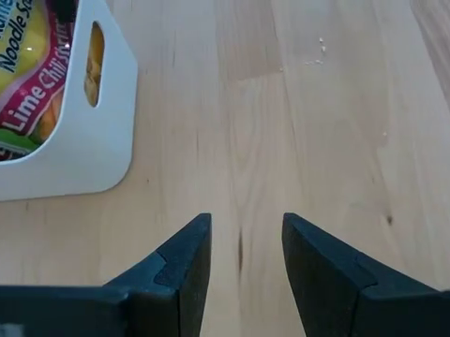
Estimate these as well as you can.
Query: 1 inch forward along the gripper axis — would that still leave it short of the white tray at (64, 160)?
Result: yes
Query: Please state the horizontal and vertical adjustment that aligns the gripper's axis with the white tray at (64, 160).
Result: left 3.7 inches, up 0.2 inches
